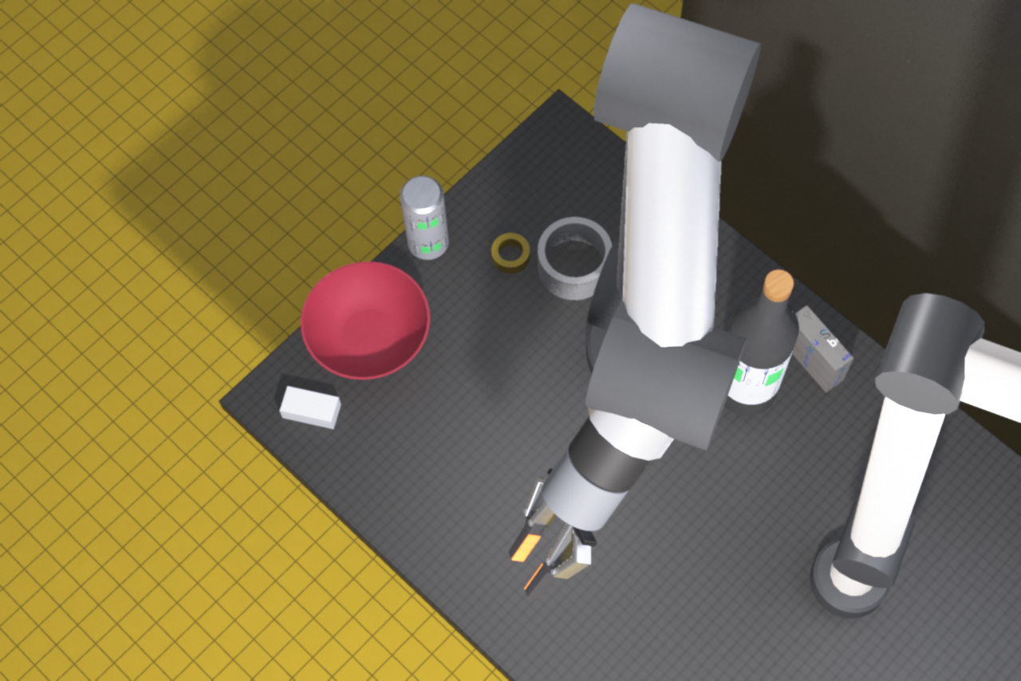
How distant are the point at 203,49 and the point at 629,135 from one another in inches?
69.44

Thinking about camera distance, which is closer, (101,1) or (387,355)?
(387,355)

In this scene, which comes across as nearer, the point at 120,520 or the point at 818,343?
the point at 818,343

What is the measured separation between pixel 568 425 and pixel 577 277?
0.184 metres

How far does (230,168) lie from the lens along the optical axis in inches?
113.82

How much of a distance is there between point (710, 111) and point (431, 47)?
170.5 cm

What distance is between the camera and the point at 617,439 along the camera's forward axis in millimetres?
1448

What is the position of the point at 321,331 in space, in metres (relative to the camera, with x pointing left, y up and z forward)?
(0.236, 0.011, 2.012)

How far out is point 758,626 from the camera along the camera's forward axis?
1.871m

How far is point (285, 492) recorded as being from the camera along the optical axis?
8.681 ft

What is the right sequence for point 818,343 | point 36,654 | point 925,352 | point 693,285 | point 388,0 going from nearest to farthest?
1. point 925,352
2. point 693,285
3. point 818,343
4. point 36,654
5. point 388,0

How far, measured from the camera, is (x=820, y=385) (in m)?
1.987

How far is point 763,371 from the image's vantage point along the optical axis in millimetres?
1842

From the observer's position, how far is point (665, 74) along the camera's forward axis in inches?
53.17

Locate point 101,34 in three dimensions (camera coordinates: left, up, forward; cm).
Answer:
(76.5, 57.3, 301.0)

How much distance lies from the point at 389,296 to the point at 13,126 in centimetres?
122.2

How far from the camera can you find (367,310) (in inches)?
80.16
